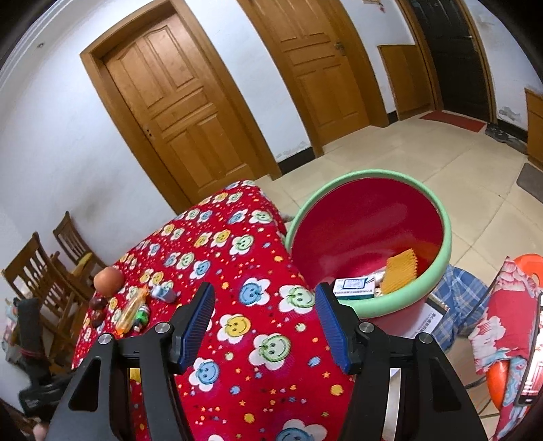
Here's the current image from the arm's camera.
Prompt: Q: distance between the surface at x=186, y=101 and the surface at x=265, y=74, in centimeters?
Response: approximately 69.8 centimeters

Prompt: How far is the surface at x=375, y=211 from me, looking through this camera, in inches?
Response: approximately 13.6 inches

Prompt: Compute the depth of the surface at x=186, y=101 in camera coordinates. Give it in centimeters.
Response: approximately 145.0 centimeters

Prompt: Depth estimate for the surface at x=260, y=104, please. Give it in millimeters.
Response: approximately 1426 millimeters

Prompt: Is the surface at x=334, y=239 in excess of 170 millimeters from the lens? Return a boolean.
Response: true

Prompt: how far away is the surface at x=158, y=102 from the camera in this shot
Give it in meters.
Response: approximately 1.386 meters

